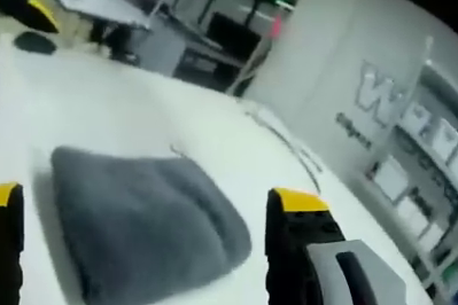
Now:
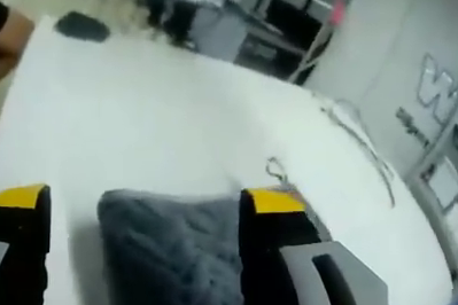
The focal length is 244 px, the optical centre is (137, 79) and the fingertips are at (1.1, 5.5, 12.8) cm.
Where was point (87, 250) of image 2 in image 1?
[46, 192]
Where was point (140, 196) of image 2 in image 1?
[85, 151]
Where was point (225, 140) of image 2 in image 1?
[145, 131]
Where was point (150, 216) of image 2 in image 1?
[95, 167]
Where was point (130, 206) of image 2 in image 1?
[76, 158]
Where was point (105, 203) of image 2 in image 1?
[57, 154]
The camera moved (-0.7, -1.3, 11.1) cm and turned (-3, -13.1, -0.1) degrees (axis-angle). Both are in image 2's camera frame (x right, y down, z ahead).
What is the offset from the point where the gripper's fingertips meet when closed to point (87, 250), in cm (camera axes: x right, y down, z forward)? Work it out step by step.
In image 1: (46, 192)
Lens distortion: too large to triangulate
Estimated depth ≈ 14.0 cm
Right of the camera ≈ -3.6 cm
Down from the camera ≈ 12.2 cm
From the fingertips = (right, down, depth) − fingertips = (-3.6, 12.2, 14.0) − (1.1, 5.5, 12.8) = (-4.7, 6.7, 1.2) cm
Between the fingers? no
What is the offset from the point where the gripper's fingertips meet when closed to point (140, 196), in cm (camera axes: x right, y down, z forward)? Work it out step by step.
In image 1: (85, 151)
Lens distortion: too large to triangulate
Estimated depth ≈ 14.2 cm
Right of the camera ≈ 0.1 cm
Down from the camera ≈ 7.4 cm
From the fingertips = (right, down, depth) − fingertips = (0.1, 7.4, 14.2) − (1.1, 5.5, 12.8) = (-1.0, 1.9, 1.4) cm
Between the fingers? no
